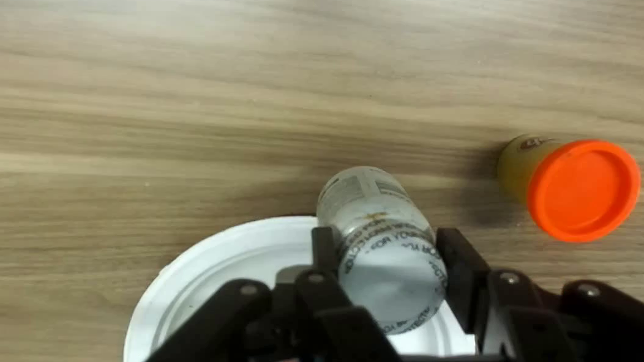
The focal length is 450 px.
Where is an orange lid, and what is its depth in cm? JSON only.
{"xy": [584, 184], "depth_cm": 21.7}
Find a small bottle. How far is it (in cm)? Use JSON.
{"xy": [391, 266], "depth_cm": 15.3}
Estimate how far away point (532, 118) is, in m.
0.26
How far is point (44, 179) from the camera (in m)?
0.26
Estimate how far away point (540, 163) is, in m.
0.22
